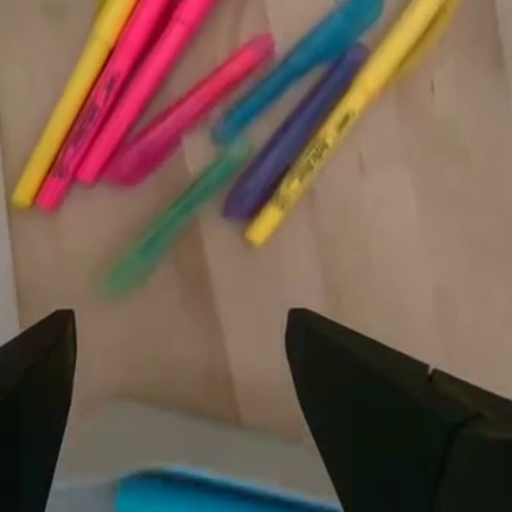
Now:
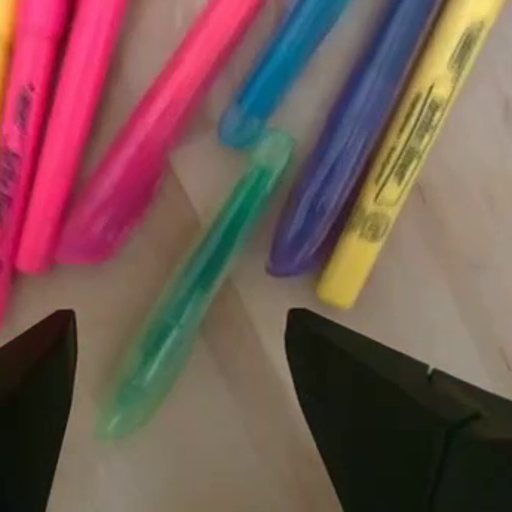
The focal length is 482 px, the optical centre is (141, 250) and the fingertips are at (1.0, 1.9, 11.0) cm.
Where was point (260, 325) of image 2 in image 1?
[206, 246]
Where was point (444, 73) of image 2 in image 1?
[332, 132]
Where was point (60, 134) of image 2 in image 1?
[127, 105]
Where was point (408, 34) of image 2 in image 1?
[319, 108]
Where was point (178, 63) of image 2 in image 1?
[199, 88]
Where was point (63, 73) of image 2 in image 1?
[137, 73]
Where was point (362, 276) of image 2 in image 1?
[271, 229]
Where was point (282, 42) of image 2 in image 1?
[256, 94]
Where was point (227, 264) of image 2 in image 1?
[199, 206]
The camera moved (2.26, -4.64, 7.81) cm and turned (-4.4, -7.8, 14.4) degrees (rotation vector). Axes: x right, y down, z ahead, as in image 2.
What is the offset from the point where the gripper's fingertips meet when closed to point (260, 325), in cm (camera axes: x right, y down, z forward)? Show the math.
In image 1: (206, 246)
Lens distortion: small
Corrected for the turn = (206, 246) rotated by (4.4, 7.8, -14.4) degrees = (266, 184)
Parallax in y = 184 - 325 = -141 px
Pixels from centre = 184 - 250 = -66 px
Depth = (focal length × move down - pixels from centre × move ahead) / parallax = (482 × (-4.64) - (-66) × 7.81) / (-141) = (-2236.48 - (-515.46)) / (-141) = -1721.02 / (-141) = 12.2 cm
Right of the camera = (x - centre x) × depth / focal length = (260 - 141) × 12.2 / 482 = 3.0 cm
Down from the camera = (y - centre y) × depth / focal length = (325 - 250) × 12.2 / 482 = 1.9 cm
Offset = (right, down, depth) - fingertips = (3.0, 1.9, 12.2) - (1.0, 1.9, 11.0) = (2.0, 0.0, 1.2) cm
Between the fingers? maybe
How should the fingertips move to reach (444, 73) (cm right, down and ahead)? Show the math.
In image 1: (332, 132)
Lens distortion: small
Corrected for the turn = (332, 132) rotated by (4.4, 7.8, -14.4) degrees = (374, 26)
Parallax in x = 374 - 444 = -70 px
Pixels from centre = 374 - 141 = 233 px
Depth = (focal length × move right - pixels from centre × move ahead) / parallax = (482 × 2.26 - 233 × 7.81) / (-70) = (1089.32 - 1819.73) / (-70) = -730.41 / (-70) = 10.4 cm
Right of the camera = (x - centre x) × depth / focal length = (444 - 141) × 10.4 / 482 = 6.5 cm
Down from the camera = (y - centre y) × depth / focal length = (73 - 250) × 10.4 / 482 = -3.8 cm
Offset = (right, down, depth) - fingertips = (6.5, -3.8, 10.4) - (1.0, 1.9, 11.0) = (5.5, -5.7, -0.6) cm
Between the fingers? no
